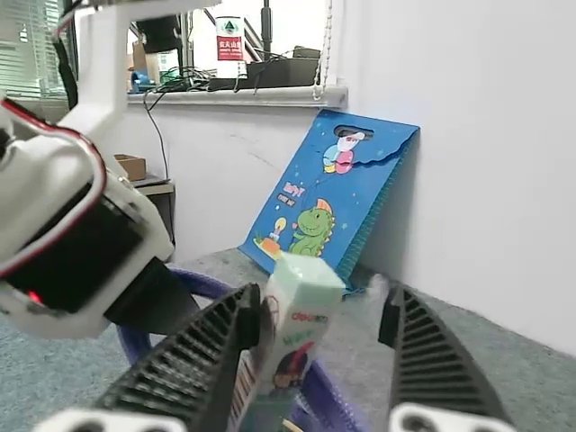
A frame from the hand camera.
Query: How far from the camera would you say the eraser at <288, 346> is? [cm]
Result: Measured from the camera, the eraser at <288, 346> is 12.8 cm away.
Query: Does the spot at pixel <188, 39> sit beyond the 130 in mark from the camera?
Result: No.
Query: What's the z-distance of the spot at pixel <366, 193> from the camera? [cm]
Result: The estimated depth of the spot at pixel <366, 193> from the camera is 53.4 cm.
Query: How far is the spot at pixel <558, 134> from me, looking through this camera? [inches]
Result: From where the picture was taken, the spot at pixel <558, 134> is about 16.1 in away.
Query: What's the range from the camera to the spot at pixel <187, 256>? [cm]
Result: The camera sees the spot at pixel <187, 256> at a depth of 122.5 cm.
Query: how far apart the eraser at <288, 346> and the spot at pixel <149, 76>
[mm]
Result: Straight-line distance, the eraser at <288, 346> to the spot at pixel <149, 76>: 1556 mm.
